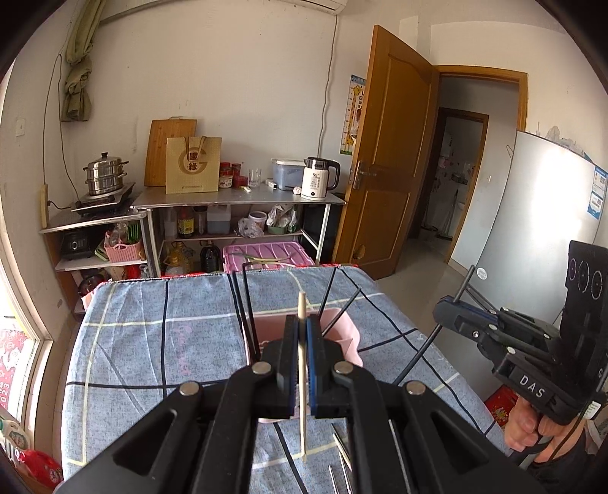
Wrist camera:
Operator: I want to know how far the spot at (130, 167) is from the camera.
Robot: about 1125 mm
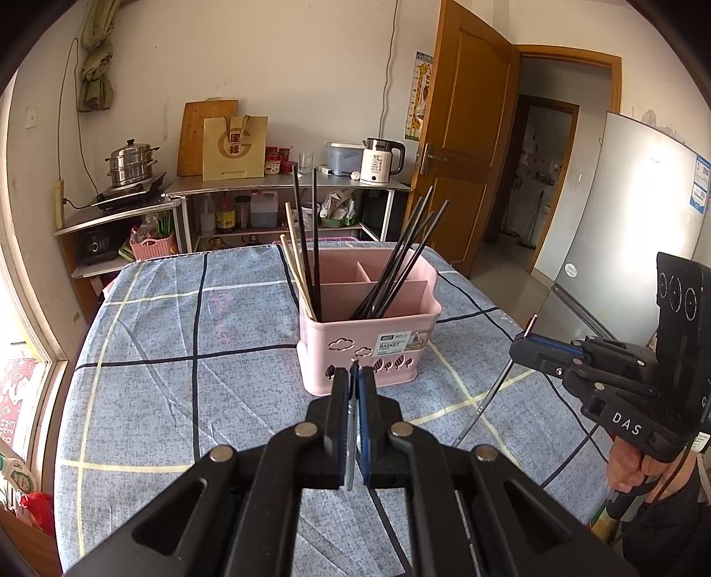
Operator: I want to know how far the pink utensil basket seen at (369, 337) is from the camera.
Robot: about 274 mm
